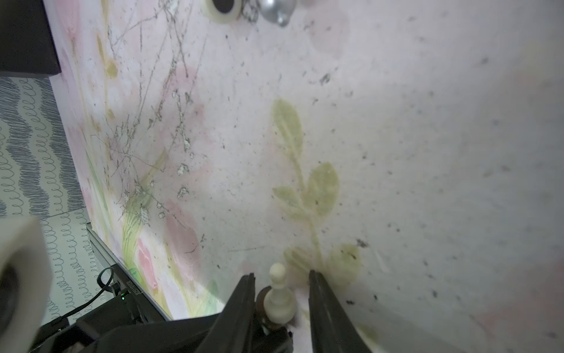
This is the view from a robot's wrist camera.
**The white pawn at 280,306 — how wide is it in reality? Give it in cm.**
1.4cm

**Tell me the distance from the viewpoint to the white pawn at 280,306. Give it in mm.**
100mm

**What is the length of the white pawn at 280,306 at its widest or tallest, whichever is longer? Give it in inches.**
1.2in

